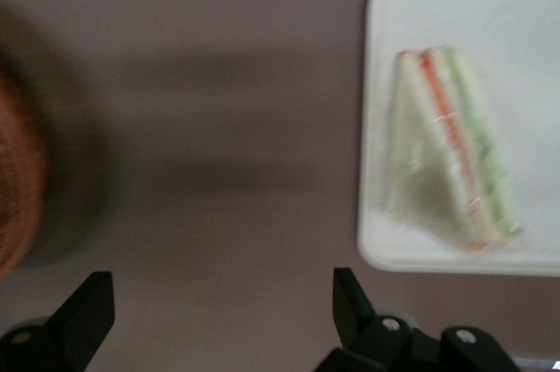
[request] Can I get the width of the sandwich? Tell me briefly.
[reply] About 88 mm across.
[request] what is distance of the sandwich to the camera
Tell me briefly.
[reply] I'd say 315 mm.
